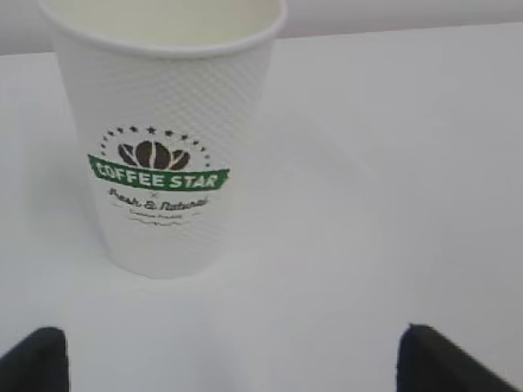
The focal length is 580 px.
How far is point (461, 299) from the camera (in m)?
0.265
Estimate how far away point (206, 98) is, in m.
0.195
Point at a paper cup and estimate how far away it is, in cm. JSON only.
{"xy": [140, 111], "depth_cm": 19.6}
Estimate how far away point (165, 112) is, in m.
0.196
